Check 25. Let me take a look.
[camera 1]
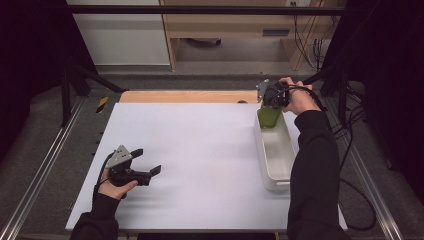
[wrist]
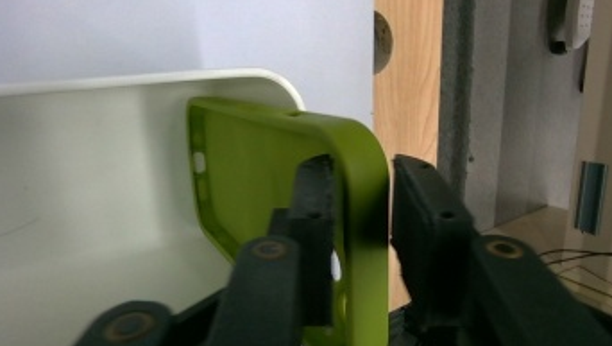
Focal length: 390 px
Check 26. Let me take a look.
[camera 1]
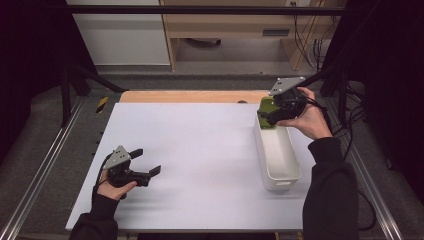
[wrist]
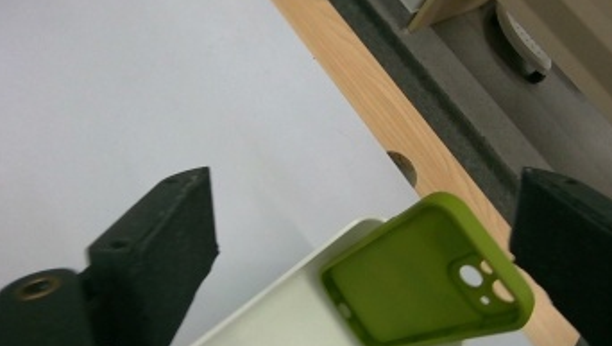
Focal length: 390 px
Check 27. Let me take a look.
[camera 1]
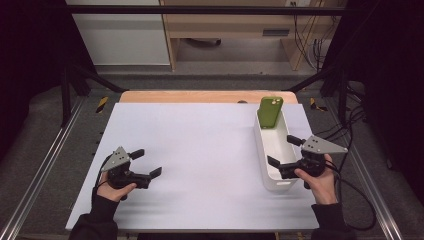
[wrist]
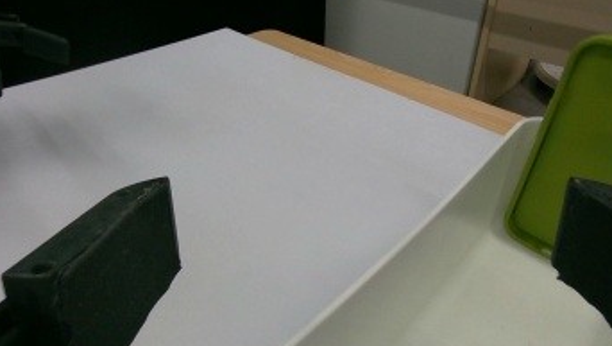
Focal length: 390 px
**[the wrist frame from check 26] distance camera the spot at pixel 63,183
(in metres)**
0.280 m.

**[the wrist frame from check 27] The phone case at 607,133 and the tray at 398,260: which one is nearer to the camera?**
The tray.

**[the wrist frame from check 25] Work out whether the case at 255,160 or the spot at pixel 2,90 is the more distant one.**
The case at 255,160.

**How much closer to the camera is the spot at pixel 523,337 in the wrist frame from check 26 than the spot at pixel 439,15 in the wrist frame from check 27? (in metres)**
1.073 m.

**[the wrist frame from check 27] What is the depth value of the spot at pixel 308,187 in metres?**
0.351 m.

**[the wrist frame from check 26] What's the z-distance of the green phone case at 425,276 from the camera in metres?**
0.220 m.

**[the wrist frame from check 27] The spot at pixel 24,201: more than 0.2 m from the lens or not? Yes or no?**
Yes.

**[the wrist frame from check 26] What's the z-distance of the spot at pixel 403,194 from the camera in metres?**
0.370 m.

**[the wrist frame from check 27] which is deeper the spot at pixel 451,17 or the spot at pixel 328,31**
The spot at pixel 328,31.

